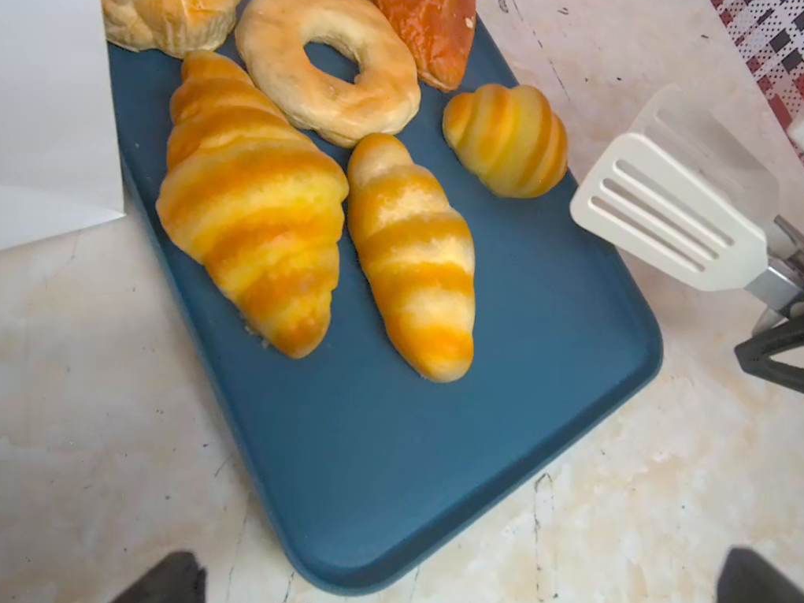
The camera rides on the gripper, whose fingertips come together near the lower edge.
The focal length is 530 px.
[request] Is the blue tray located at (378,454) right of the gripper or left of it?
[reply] left
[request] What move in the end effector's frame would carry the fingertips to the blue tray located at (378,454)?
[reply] left 0.037 metres, down 0.094 metres, forward 0.130 metres
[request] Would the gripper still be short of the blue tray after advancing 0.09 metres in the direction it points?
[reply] yes
